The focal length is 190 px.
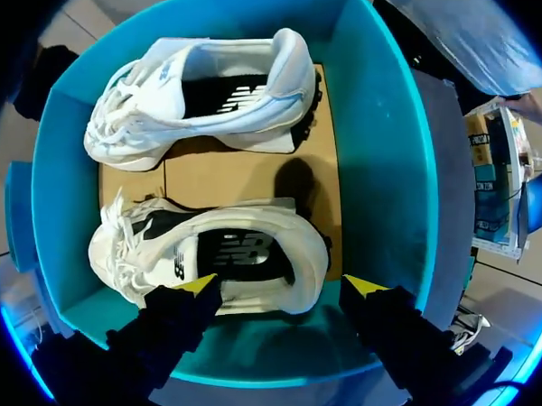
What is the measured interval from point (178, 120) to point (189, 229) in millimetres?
73

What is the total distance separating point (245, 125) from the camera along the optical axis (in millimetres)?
125

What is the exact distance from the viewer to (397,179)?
0.102 m

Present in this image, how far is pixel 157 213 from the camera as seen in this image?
165 mm

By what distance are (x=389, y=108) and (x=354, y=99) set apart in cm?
5.6

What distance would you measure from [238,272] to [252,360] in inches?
3.22

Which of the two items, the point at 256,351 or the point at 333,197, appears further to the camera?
the point at 333,197

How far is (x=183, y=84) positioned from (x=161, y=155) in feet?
0.288

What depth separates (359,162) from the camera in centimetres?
15.6

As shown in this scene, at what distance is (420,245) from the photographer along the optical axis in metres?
0.081

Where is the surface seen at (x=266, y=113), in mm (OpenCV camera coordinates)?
(-3, -61, 119)

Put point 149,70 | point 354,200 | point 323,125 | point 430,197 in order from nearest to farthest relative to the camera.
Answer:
1. point 430,197
2. point 149,70
3. point 354,200
4. point 323,125

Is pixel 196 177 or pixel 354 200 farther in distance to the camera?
pixel 196 177

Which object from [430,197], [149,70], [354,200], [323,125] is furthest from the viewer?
[323,125]

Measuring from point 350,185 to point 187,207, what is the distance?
0.603ft

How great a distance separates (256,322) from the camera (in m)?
0.146

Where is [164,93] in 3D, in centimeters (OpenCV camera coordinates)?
(-7.0, -7.2, 9.5)

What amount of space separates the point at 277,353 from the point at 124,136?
0.694 ft

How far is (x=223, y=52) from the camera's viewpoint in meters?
0.125

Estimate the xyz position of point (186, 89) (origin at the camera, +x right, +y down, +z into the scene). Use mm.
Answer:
(-93, -123, 165)

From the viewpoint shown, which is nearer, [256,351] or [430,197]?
[430,197]

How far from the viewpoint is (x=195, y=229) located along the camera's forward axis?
0.117 metres

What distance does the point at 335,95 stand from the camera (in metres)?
0.181
